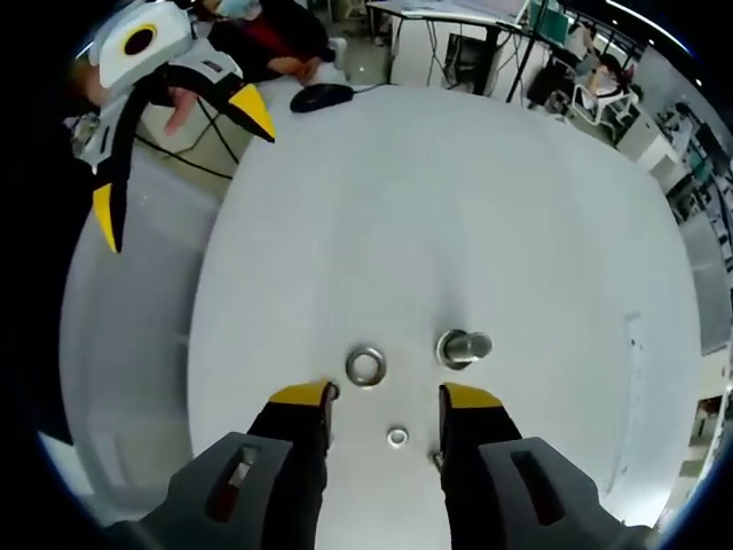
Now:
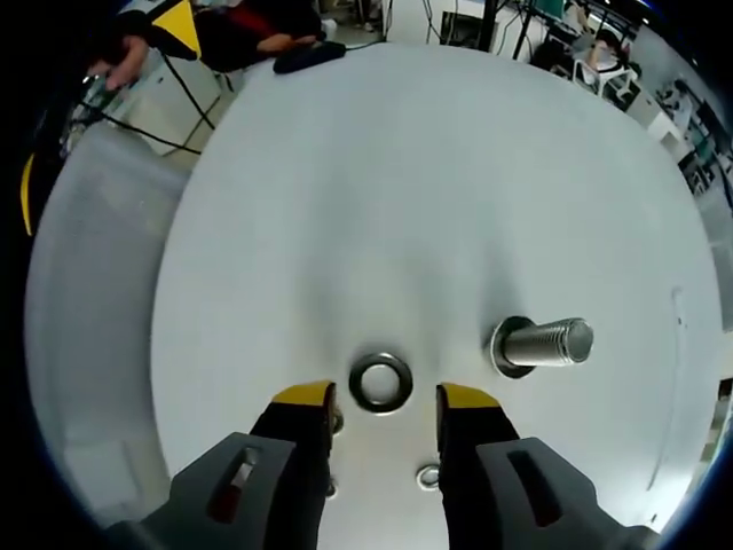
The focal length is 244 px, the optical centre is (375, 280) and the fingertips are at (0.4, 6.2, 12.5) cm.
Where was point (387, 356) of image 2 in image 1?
[371, 350]
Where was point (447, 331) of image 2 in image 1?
[410, 336]
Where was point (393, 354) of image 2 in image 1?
[375, 349]
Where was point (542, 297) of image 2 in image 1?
[484, 317]
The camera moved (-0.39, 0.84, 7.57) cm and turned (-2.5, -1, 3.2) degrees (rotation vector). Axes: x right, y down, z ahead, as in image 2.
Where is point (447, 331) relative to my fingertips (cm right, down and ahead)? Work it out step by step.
Same point in image 1: (410, 336)
Lens distortion: too large to triangulate
Depth ≈ 13.4 cm
Right of the camera ≈ 4.2 cm
Down from the camera ≈ 3.0 cm
From the fingertips = (right, down, depth) - fingertips = (4.2, 3.0, 13.4) - (0.4, 6.2, 12.5) = (3.8, -3.2, 0.9) cm
Would the fingertips close on that exact spot? no
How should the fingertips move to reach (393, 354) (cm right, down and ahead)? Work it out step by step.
Same point in image 1: (375, 349)
Lens distortion: small
Corrected for the turn = (375, 349) rotated by (2.5, 1, -3.2) degrees = (383, 337)
Parallax in y = 337 - 354 = -17 px
Pixels from centre = 337 - 280 = 57 px
Depth = (focal length · move down - pixels from centre · move ahead) / parallax = (244 · 0.84 - 57 · 7.57) / (-17) = (204.96 - 431.49) / (-17) = -226.53 / (-17) = 13.3 cm
Right of the camera ≈ 1.0 cm
Down from the camera ≈ 4.2 cm
From the fingertips = (right, down, depth) - fingertips = (1.0, 4.2, 13.3) - (0.4, 6.2, 12.5) = (0.6, -2.0, 0.8) cm
Would the fingertips close on that exact spot? no
